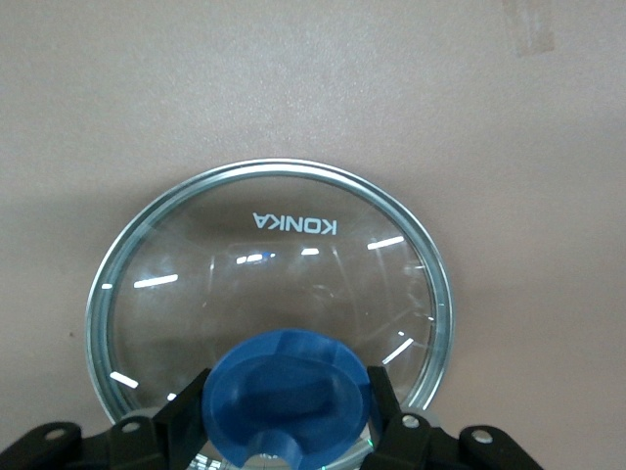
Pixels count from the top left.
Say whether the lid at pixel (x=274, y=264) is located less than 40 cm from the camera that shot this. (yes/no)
yes

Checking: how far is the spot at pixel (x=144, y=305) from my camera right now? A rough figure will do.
0.18 m

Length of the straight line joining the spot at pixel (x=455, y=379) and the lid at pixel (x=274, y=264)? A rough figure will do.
0.12 m

